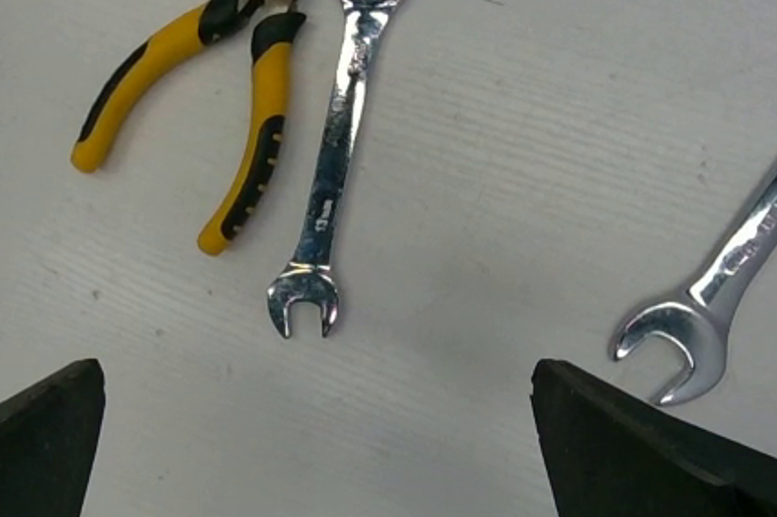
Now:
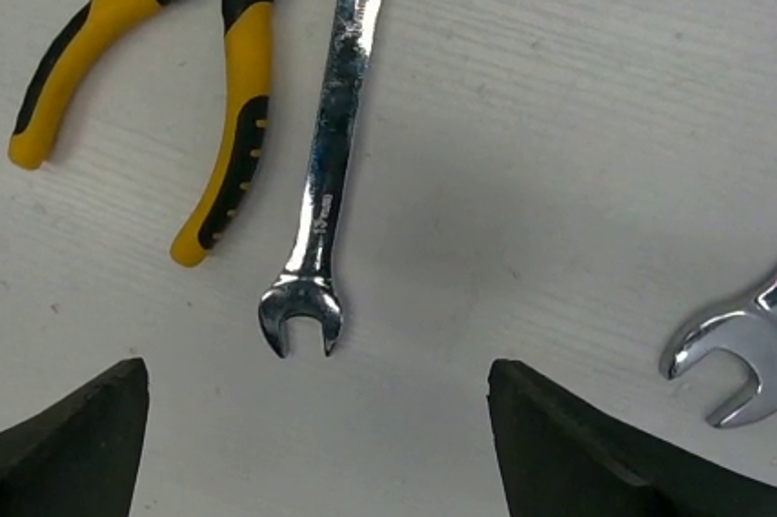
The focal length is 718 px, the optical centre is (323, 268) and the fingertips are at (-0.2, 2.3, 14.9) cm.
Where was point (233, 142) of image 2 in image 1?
[254, 151]
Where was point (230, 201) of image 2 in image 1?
[249, 199]
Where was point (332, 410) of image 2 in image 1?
[327, 387]
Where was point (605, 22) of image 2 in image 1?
[554, 65]
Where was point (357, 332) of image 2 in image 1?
[350, 317]
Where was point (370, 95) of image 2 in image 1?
[366, 120]
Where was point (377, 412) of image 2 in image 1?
[366, 389]
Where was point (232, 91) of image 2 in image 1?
[255, 111]
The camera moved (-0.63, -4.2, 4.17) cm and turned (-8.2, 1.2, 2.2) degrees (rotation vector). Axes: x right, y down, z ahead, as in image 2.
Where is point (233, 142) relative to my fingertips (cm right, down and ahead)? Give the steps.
Match in image 1: (254, 151)
Lens distortion: small
Without the rotation = (254, 151) rotated by (8.2, -1.2, -2.2) degrees = (229, 45)
Parallax in y = 45 − 142 = -97 px
Pixels from centre = 45 − 268 = -223 px
Depth = (focal length × move down − pixels from centre × move ahead) / parallax = (718 × (-4.2) − (-223) × 4.17) / (-97) = (-3015.6 − (-929.91)) / (-97) = -2085.69 / (-97) = 21.5 cm
Right of the camera = (x − centre x) × depth / focal length = (233 − 323) × 21.5 / 718 = -2.7 cm
Down from the camera = (y − centre y) × depth / focal length = (142 − 268) × 21.5 / 718 = -3.8 cm
Offset = (right, down, depth) − fingertips = (-2.7, -3.8, 21.5) − (-0.2, 2.3, 14.9) = (-2.5, -6.1, 6.6) cm
Between the fingers? no
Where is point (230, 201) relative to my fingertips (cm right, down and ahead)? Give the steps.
Match in image 1: (249, 199)
Lens distortion: small
Without the rotation = (249, 199) rotated by (8.2, -1.2, -2.2) degrees = (227, 96)
Parallax in y = 96 − 201 = -105 px
Pixels from centre = 96 − 268 = -172 px
Depth = (focal length × move down − pixels from centre × move ahead) / parallax = (718 × (-4.2) − (-172) × 4.17) / (-105) = (-3015.6 − (-717.24)) / (-105) = -2298.36 / (-105) = 21.9 cm
Right of the camera = (x − centre x) × depth / focal length = (230 − 323) × 21.9 / 718 = -2.8 cm
Down from the camera = (y − centre y) × depth / focal length = (201 − 268) × 21.9 / 718 = -2.0 cm
Offset = (right, down, depth) − fingertips = (-2.8, -2.0, 21.9) − (-0.2, 2.3, 14.9) = (-2.6, -4.3, 7.0) cm
Between the fingers? no
